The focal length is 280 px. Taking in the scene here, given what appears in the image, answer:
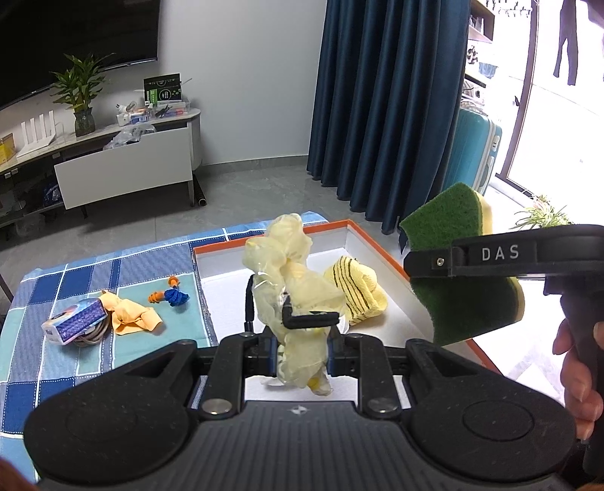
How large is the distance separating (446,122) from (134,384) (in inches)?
39.68

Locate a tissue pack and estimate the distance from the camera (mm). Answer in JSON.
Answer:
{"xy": [74, 327], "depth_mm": 216}

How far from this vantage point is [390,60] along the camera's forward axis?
34.99 inches

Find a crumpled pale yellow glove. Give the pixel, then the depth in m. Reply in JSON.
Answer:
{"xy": [291, 280], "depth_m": 0.135}

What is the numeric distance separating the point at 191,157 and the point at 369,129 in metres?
0.764

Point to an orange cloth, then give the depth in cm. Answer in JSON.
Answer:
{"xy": [130, 314], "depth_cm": 27.2}

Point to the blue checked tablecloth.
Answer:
[57,280]

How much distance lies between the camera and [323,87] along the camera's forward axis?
1.311m

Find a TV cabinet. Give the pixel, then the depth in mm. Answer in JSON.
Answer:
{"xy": [125, 166], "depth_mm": 917}

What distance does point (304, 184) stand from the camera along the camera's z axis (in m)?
1.572

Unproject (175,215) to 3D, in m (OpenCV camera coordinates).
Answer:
(-0.581, -0.198, 1.202)

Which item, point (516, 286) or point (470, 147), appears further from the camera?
point (470, 147)

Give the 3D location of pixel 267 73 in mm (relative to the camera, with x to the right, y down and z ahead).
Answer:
(-187, -1032, 1318)

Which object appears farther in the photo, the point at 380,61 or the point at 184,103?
the point at 184,103

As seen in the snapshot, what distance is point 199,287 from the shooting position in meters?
0.336

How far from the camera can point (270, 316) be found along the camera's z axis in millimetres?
127

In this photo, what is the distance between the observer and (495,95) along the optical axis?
1.486 metres

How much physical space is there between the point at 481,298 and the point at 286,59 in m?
1.642

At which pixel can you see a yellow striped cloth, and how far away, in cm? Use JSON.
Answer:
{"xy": [357, 291], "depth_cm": 29.6}

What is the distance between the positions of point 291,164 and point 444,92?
116.7cm

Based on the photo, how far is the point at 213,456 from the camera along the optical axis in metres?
0.043

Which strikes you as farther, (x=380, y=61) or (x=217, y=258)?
(x=380, y=61)

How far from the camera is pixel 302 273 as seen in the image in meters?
0.138
